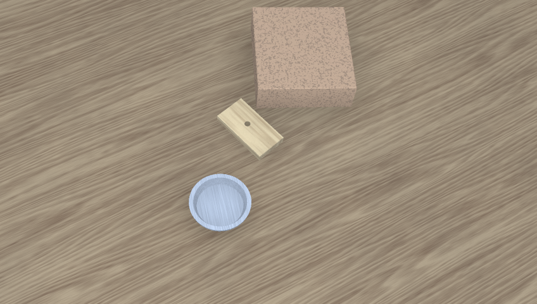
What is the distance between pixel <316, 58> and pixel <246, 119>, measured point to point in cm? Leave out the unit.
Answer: 9.3
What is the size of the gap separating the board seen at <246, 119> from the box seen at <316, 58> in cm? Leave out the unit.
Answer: 0.7
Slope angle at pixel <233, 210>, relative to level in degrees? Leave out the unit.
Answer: 0
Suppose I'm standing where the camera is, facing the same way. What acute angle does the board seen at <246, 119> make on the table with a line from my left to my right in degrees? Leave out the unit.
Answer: 46
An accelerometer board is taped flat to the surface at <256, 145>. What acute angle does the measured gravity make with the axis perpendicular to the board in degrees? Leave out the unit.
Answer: 0
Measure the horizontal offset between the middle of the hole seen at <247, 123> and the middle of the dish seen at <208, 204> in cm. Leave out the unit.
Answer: 8.9
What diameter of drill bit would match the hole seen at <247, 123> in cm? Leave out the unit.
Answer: 0.6
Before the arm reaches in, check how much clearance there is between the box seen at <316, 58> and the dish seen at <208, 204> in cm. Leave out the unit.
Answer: 8.6
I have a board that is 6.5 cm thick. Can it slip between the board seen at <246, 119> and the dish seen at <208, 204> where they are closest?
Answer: no
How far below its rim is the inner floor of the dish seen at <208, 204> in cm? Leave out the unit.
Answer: 0.8
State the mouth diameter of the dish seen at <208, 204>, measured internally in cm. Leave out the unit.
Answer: 4.9
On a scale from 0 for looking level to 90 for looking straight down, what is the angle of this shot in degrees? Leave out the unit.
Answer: 60
